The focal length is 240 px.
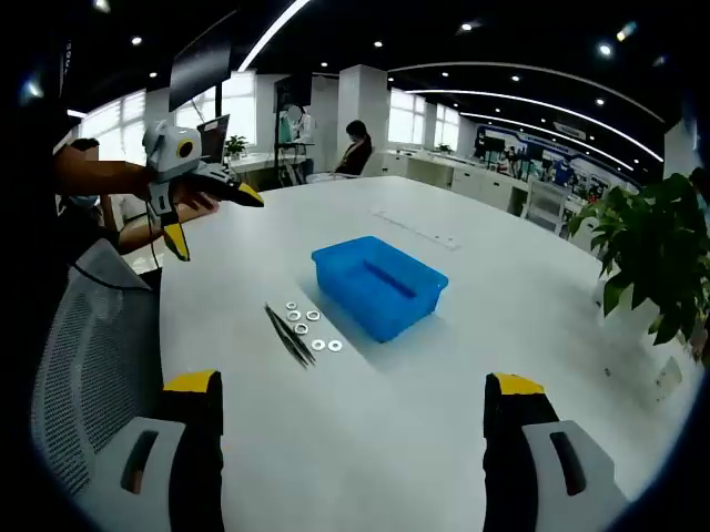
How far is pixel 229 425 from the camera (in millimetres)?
163

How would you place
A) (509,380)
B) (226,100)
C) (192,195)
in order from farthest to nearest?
(226,100) → (192,195) → (509,380)

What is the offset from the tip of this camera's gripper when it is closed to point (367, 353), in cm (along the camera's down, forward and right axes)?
(3.2, 13.3, 0.8)

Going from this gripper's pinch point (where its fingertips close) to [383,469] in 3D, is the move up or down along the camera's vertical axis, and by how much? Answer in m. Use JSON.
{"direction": "down", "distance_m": 0.105}

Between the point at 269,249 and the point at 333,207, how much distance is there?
0.307 m

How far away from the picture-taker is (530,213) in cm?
193.8

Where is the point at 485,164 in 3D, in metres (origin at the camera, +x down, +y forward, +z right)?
(-2.312, 4.174, 2.775)

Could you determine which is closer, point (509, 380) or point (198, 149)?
point (509, 380)

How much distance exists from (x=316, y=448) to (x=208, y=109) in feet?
15.391

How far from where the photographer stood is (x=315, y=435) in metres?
0.171

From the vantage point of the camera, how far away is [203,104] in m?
2.645

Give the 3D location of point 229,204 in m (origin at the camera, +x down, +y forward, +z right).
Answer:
(-0.242, 0.738, -0.463)

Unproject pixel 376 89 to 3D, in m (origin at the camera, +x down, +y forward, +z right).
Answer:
(-3.495, 3.514, 0.373)

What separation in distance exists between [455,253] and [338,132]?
4507 mm

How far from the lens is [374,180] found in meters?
1.134

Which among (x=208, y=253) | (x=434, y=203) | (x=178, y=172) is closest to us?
(x=178, y=172)

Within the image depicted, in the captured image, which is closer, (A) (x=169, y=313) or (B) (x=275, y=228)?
(A) (x=169, y=313)

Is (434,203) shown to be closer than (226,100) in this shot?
Yes

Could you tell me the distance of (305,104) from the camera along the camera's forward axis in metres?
1.592

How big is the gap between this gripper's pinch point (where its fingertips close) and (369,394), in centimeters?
10.8

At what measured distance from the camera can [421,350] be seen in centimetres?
26.3

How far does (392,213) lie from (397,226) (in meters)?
0.104

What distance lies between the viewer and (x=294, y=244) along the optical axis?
482 millimetres

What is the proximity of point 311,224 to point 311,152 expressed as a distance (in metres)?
4.404

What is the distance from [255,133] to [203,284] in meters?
4.342

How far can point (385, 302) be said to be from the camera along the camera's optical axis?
0.333 metres

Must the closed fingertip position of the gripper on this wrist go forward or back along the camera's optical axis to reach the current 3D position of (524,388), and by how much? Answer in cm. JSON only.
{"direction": "back", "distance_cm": 5.5}
